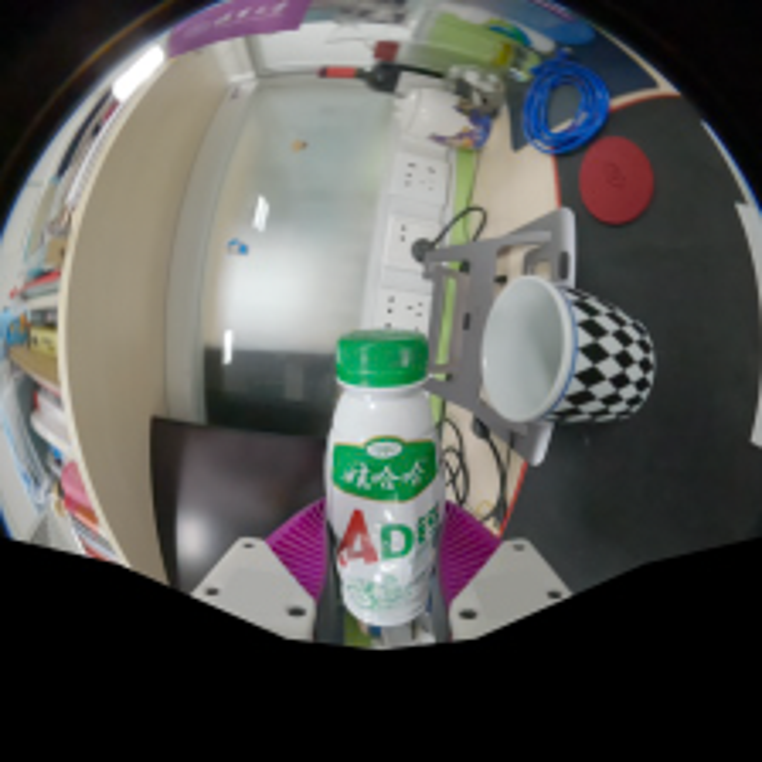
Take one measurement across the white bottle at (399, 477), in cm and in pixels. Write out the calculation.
Real span ≈ 4.2 cm
Edges: (328, 477), (440, 477)
Apparent span = 440 − 328 = 112 px
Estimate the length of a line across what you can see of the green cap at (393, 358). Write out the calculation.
Real span ≈ 3.0 cm
Edges: (338, 358), (426, 358)
Apparent span = 426 − 338 = 88 px
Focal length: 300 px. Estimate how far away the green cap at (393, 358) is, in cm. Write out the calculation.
Depth = focal length × real span / apparent span = 300 × 3.0 / 88 = 10.2 cm
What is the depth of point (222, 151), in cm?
32.5
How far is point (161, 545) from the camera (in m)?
0.33
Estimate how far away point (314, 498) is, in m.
0.40
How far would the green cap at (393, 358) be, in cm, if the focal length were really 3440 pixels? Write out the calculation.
Depth = focal length × real span / apparent span = 3440 × 3.0 / 88 = 117.3 cm
